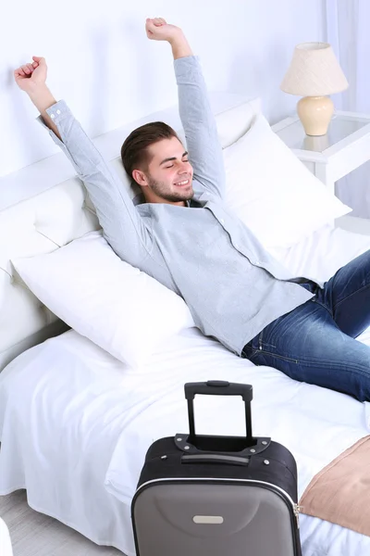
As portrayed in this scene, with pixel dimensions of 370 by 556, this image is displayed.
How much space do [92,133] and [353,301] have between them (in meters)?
1.01

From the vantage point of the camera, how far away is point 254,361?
7.30ft

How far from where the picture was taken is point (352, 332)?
2.29 m

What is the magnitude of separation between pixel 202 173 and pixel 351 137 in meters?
0.90

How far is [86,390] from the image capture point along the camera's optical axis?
6.72 ft

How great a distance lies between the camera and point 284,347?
7.08ft

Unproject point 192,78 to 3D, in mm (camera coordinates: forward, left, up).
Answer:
(2584, -24, 605)

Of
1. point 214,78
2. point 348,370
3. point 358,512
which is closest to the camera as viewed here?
point 358,512

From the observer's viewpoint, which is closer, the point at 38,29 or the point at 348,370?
the point at 348,370

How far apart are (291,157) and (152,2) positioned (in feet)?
2.29

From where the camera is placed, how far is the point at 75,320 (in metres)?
2.12

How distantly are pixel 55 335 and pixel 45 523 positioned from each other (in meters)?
0.52

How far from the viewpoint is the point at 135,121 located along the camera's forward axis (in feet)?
9.41

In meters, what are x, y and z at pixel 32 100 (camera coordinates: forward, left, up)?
(2.26, 0.40, 0.47)

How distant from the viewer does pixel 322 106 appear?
10.4 feet

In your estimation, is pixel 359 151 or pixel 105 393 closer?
pixel 105 393

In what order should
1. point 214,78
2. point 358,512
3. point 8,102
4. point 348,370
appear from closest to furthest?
point 358,512 → point 348,370 → point 8,102 → point 214,78

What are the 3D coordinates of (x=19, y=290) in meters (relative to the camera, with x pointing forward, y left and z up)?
(2.18, 0.42, -0.03)

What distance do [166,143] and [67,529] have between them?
1083 mm

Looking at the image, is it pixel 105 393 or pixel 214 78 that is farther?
pixel 214 78

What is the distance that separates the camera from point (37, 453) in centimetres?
206

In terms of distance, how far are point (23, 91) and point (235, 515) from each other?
4.61 ft

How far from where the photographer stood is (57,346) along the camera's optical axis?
7.06ft
